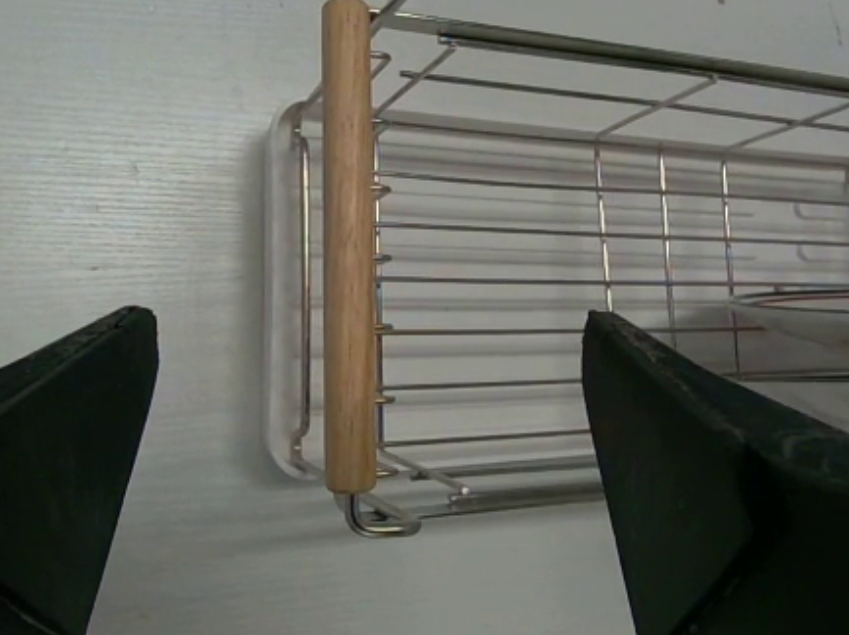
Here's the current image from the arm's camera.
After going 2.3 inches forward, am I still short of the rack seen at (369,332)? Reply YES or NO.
NO.
